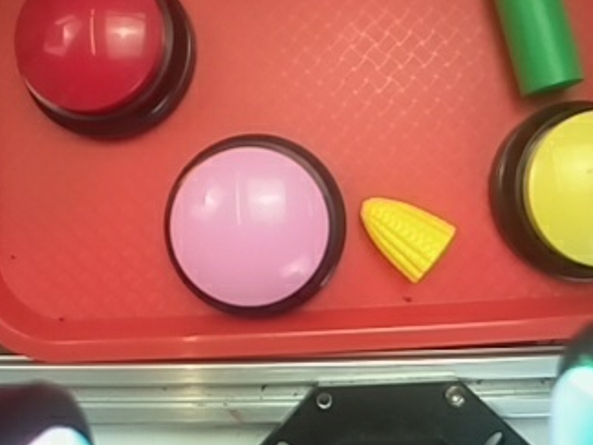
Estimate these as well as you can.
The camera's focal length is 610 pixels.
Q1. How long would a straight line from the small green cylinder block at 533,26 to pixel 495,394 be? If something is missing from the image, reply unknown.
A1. About 17 cm

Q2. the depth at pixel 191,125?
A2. About 30 cm

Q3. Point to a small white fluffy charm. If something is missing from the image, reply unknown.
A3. unknown

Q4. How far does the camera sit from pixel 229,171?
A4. About 27 cm

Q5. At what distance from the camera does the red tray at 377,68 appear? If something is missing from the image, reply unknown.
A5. About 30 cm

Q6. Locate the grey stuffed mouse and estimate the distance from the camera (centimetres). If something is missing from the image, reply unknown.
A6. unknown

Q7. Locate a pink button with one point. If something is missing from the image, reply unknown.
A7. 251,227

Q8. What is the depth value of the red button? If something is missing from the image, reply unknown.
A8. About 27 cm

